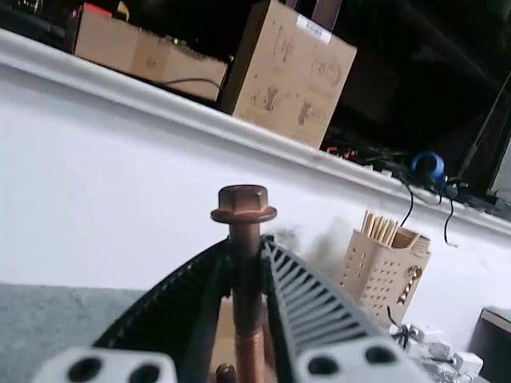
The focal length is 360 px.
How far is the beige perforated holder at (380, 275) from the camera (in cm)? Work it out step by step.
Real size ≈ 16.9 cm
Edge pixels: (345, 258), (416, 285)
Size in the image = √((416 − 345)² + (285 − 258)²) = 76 px
Distance = focal length × real size / size in the image = 360 × 16.9 / 76 = 80.1 cm
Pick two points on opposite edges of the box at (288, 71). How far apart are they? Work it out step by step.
Real size ≈ 23.8 cm
Edge pixels: (238, 52), (341, 91)
Size in the image = √((341 − 238)² + (91 − 52)²) = 110 px
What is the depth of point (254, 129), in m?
0.631
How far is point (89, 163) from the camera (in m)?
0.541
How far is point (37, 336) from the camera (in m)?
0.411
